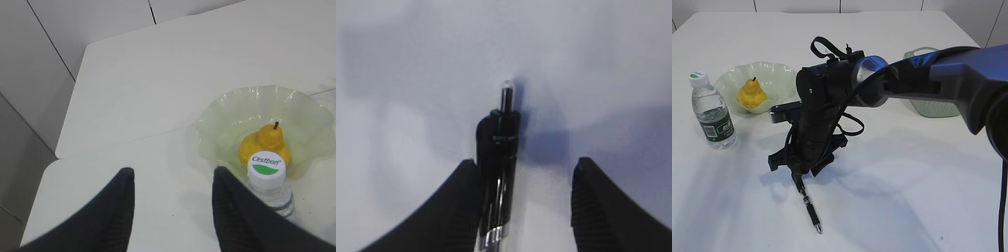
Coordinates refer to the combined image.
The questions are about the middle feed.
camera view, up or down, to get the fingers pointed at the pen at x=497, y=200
Go down.

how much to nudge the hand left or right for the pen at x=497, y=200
Approximately 1.0 centimeters to the left.

